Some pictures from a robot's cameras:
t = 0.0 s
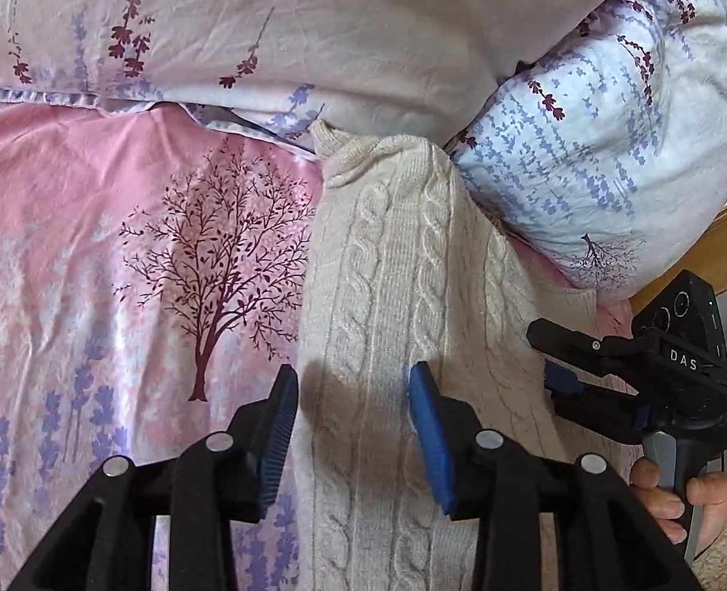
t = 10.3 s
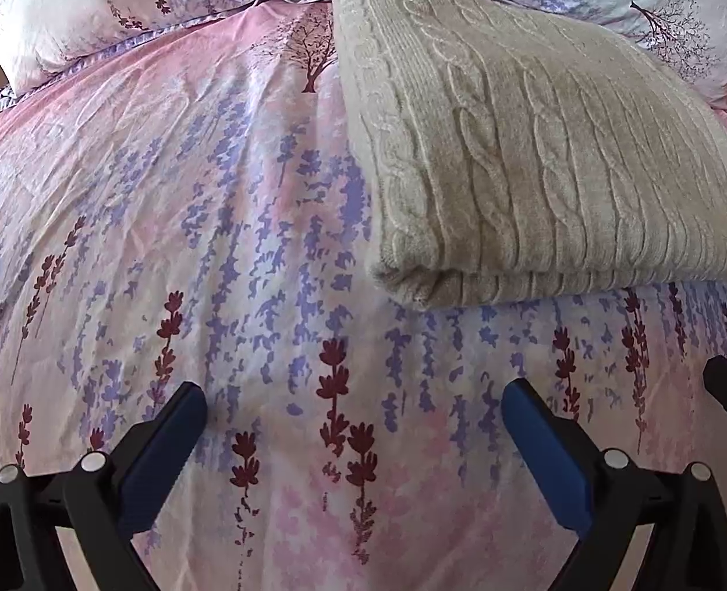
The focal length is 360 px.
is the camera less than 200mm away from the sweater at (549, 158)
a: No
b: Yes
b
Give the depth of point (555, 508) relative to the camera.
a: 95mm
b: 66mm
b
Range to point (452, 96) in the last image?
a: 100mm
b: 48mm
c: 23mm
a
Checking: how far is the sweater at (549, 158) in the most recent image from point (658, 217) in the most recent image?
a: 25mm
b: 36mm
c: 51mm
c
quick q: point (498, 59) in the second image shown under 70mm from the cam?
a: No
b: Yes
a
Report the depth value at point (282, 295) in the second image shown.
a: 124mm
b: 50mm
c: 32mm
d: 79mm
a
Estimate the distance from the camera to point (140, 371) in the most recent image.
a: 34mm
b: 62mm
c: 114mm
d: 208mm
c
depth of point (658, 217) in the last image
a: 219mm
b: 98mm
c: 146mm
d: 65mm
b
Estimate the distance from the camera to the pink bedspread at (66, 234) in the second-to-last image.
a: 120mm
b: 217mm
a
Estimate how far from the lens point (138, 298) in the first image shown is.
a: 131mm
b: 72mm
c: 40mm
a
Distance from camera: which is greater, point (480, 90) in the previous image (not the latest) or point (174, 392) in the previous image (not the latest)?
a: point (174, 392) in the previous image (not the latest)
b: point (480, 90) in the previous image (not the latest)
b
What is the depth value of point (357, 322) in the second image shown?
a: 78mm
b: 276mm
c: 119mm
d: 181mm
c
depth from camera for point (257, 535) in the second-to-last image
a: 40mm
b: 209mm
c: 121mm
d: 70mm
c
